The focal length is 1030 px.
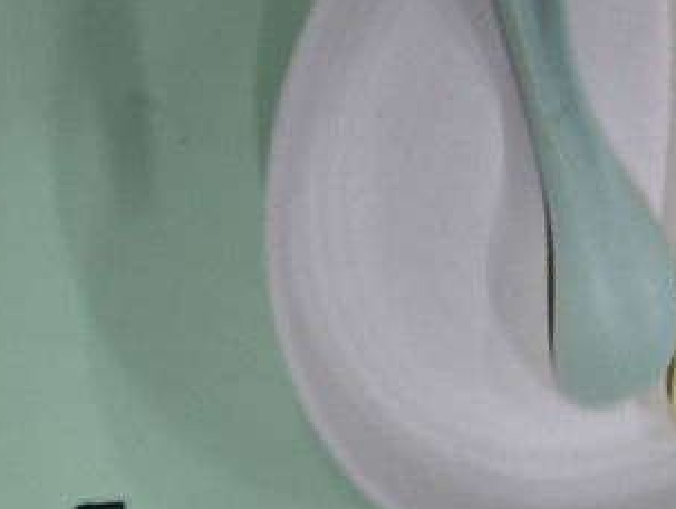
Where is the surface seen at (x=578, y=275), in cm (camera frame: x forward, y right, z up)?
(23.6, 5.4, -0.5)

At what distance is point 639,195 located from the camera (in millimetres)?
244

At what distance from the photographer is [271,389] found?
0.737 feet

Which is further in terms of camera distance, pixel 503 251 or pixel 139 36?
pixel 503 251

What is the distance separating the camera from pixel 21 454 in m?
0.206

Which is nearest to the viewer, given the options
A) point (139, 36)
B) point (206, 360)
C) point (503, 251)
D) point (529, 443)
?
point (139, 36)

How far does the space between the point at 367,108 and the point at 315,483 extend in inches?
3.42

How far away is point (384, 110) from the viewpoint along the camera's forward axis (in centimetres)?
21.2

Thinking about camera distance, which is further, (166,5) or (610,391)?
(610,391)

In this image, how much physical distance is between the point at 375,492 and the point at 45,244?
0.087m

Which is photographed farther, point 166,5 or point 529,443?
point 529,443

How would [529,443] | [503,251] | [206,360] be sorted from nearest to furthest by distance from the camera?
[206,360] → [503,251] → [529,443]

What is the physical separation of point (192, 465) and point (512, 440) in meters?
0.081

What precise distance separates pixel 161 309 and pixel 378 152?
55 mm

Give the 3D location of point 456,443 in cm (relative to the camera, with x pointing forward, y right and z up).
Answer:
(24.8, 2.8, -4.4)

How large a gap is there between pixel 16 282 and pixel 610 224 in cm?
13.0

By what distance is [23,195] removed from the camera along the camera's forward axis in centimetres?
19.1

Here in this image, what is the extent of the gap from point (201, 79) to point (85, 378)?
0.064 m

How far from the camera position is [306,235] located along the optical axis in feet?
0.682

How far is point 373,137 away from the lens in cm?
21.3

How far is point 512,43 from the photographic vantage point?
0.711ft

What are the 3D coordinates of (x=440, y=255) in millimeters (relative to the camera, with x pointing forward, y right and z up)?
(230, 23, 0)

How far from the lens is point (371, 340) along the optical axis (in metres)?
0.227
